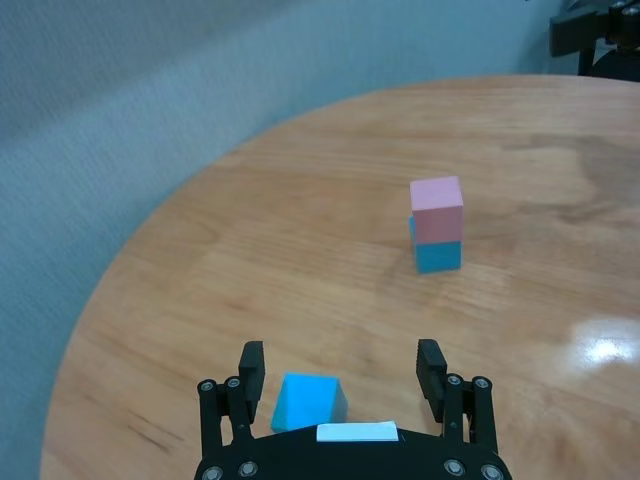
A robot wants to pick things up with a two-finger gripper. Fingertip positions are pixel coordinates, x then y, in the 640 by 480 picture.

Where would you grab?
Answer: [[397, 230], [477, 224]]

